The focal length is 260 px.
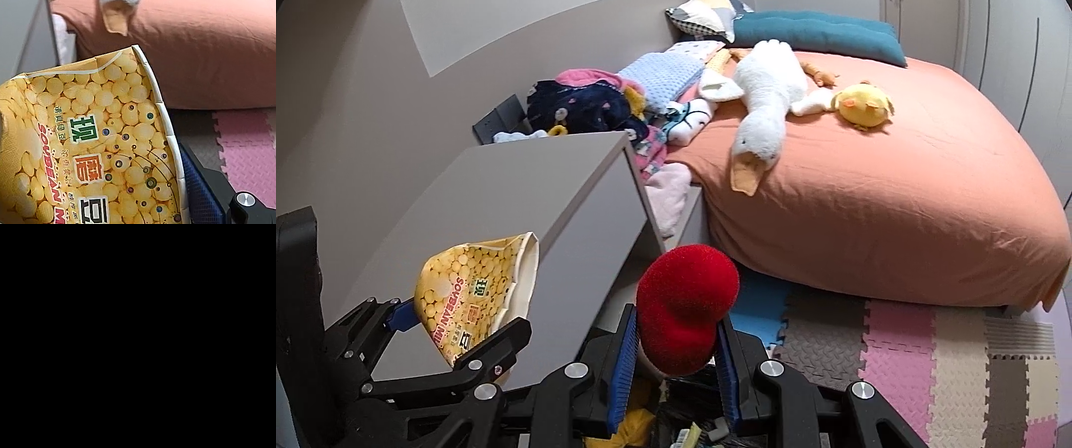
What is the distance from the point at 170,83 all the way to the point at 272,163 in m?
0.59

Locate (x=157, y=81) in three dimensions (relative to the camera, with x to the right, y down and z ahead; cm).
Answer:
(7.3, -11.1, 94.6)

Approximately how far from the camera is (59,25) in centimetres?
69.9

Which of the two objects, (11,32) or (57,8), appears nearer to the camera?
(11,32)

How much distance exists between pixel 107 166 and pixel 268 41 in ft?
3.12

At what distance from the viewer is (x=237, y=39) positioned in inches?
33.42

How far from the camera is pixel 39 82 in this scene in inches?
4.37

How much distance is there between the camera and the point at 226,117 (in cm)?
114.9

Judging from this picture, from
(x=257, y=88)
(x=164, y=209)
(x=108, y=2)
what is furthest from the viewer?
(x=257, y=88)

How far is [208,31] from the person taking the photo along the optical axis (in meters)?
0.83

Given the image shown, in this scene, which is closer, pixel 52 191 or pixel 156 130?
pixel 52 191

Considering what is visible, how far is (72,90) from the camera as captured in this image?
0.12 meters

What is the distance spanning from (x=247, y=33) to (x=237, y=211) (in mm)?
905

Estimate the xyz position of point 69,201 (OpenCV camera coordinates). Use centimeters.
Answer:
(-2.5, 3.5, 9.5)

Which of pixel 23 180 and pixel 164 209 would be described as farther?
pixel 164 209

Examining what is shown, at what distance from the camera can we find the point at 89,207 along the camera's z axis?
9.8cm

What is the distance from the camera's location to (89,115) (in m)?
0.11

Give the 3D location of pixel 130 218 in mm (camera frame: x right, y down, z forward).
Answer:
(-2, 42, 97)

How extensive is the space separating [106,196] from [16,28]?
255mm

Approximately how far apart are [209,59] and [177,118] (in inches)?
12.78

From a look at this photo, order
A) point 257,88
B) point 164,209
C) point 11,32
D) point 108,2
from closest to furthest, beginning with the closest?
point 164,209 → point 11,32 → point 108,2 → point 257,88

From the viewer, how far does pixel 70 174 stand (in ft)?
0.34

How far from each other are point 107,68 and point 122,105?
0.80 inches
